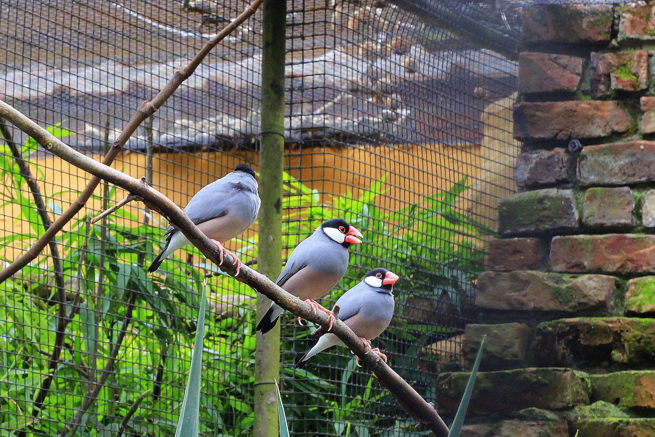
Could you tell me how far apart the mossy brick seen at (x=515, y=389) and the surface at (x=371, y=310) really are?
The 3D distance between the mossy brick seen at (x=515, y=389) and the surface at (x=371, y=310) comes to 242 mm.
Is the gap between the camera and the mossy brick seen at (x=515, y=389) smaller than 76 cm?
no
